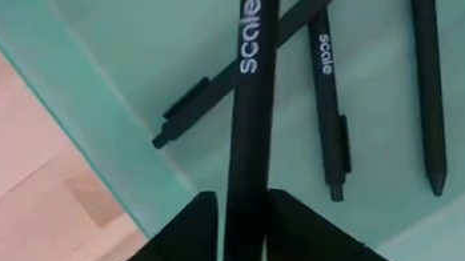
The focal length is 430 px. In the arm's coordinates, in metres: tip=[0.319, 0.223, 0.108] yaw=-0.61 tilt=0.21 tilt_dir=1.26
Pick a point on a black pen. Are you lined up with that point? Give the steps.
Black pen: pixel (247, 93)
Spot straight below the gripper: (241, 212)
Error right in the picture ≈ 0.002 m
Error up in the picture ≈ 0.031 m
Picture right, in the arm's axes = (cos(yaw), sin(yaw)) = (cos(-0.61), sin(-0.61)) = (0.820, -0.573)
Picture up, in the arm's axes = (-sin(yaw), cos(yaw)) = (0.573, 0.820)
Move = error right × picture right + error up × picture up = 0.002 × (0.820, -0.573) + 0.031 × (0.573, 0.820) = (0.019, 0.024) m
Goal = tip + move = (0.319, 0.223) + (0.019, 0.024) = (0.338, 0.247) m
Length of the move = √(0.019² + 0.024²) = 0.031 m
Lined up (within 0.02 m)? 0.031 ≥ 0.02, so no
